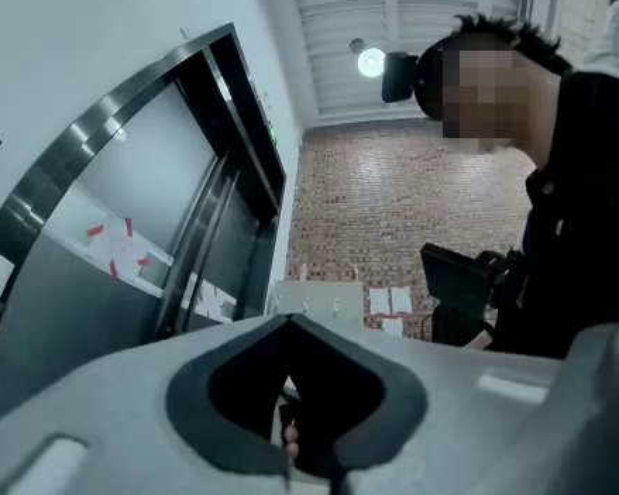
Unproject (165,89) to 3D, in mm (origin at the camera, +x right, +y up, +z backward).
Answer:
(-902, 976, -936)

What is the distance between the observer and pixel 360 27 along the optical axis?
292.4cm

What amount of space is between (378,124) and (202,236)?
15.024 feet

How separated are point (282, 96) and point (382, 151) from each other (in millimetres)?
2126

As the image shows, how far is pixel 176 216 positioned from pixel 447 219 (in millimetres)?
3136

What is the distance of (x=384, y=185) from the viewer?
3207mm

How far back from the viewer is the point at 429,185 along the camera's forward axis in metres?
3.052

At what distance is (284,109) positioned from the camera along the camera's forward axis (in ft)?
10.621

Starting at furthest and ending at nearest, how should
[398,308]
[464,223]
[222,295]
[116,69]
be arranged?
[464,223] → [398,308] → [222,295] → [116,69]

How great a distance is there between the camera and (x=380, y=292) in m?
2.362

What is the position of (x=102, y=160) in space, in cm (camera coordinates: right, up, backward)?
(-92.7, 36.2, -64.7)

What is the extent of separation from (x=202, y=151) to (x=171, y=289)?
1042 millimetres

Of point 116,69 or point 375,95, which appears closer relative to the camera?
point 116,69

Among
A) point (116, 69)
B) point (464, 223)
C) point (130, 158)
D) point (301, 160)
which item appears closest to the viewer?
point (116, 69)

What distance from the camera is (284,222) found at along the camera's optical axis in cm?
278.6

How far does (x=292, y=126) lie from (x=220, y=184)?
2.899 m

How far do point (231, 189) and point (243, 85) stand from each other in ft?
3.485

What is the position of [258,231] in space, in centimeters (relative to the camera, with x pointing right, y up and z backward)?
(-59.5, 17.6, -244.3)

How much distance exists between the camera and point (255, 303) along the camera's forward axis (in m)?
1.989

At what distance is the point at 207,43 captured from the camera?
3.131 ft

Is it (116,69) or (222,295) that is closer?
(116,69)

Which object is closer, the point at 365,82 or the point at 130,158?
the point at 130,158

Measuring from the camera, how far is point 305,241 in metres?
2.902
